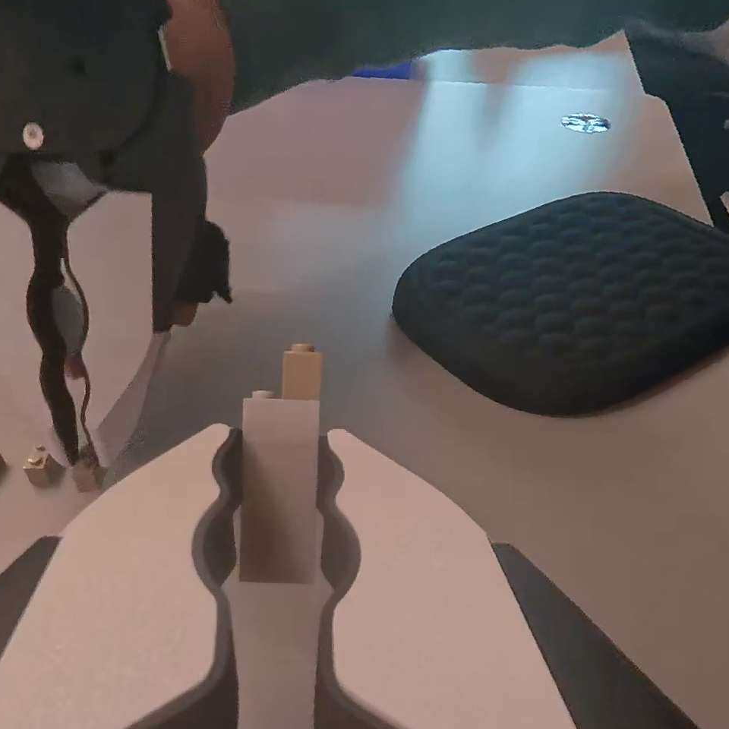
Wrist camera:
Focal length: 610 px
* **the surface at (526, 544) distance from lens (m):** 0.221
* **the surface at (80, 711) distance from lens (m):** 0.058
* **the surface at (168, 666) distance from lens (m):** 0.065
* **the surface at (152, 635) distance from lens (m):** 0.069
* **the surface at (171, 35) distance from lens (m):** 0.221
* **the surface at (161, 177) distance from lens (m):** 0.186
